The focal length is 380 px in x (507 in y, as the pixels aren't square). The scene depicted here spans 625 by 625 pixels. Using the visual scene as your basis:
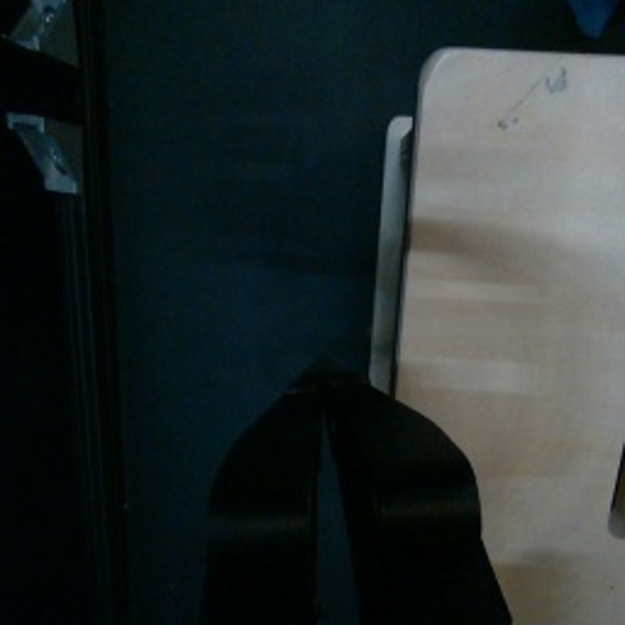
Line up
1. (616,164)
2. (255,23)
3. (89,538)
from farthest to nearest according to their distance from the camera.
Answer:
(89,538) → (255,23) → (616,164)

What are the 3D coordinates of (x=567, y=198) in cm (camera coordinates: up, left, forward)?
(2.6, -7.7, 11.1)

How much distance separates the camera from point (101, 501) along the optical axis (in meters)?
0.272

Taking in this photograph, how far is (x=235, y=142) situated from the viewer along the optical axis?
0.236 meters

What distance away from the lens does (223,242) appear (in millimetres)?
247

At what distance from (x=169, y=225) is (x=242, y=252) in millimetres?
50

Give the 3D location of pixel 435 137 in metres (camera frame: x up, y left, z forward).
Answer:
(0.039, -0.038, 0.112)

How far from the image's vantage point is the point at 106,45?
23.3cm

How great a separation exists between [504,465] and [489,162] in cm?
7.3

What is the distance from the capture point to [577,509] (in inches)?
4.88

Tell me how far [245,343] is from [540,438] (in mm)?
179

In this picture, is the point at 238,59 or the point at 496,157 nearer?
the point at 496,157

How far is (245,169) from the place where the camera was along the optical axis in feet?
0.781

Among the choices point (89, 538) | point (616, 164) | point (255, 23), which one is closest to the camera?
point (616, 164)

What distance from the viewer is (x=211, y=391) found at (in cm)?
26.5

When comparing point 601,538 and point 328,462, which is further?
point 328,462

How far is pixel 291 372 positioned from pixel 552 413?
163 millimetres

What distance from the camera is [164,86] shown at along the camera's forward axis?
0.234 meters

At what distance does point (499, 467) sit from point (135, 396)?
23.7cm

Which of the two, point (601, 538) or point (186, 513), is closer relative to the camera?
point (601, 538)

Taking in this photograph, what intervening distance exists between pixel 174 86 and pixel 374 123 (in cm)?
12.4

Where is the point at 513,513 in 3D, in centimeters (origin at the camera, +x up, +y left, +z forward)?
(-5.0, -6.9, 12.6)

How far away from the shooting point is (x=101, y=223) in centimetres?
24.6
